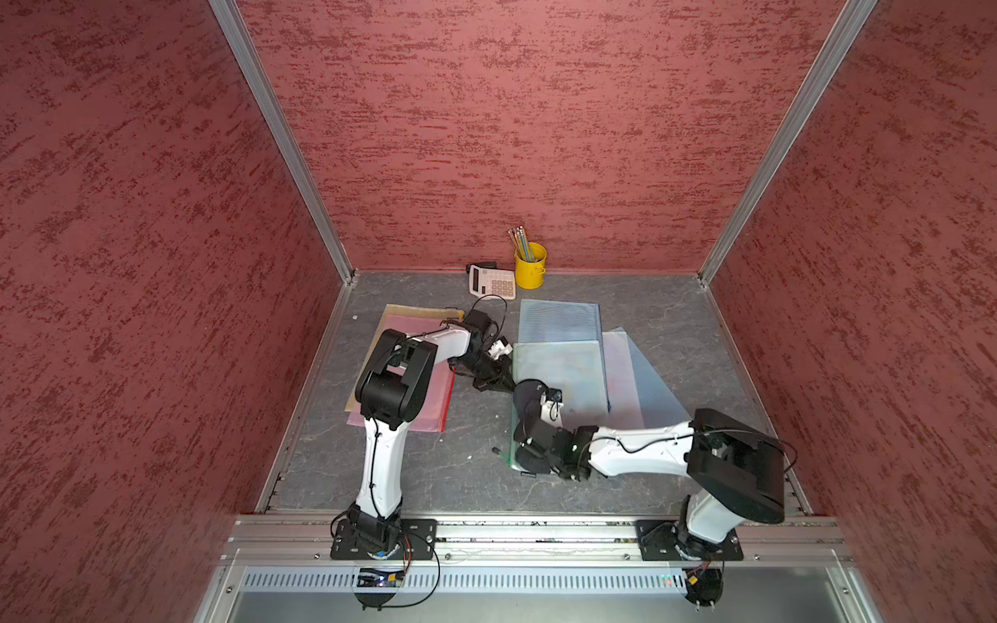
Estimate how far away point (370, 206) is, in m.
1.071
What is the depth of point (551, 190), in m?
1.018
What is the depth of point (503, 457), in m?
0.861
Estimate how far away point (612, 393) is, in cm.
96.8
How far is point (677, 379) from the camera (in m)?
0.993
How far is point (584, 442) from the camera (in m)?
0.633
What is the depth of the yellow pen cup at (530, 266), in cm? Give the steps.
Endpoints: (530, 243), (530, 289)
True span: about 14.8 cm
Span in the image = 289 - 243 = 46 px
Focal length: about 380 px
Distance = focal length * true span / span in the image = 380 * 14.8 / 46 = 122.3 cm
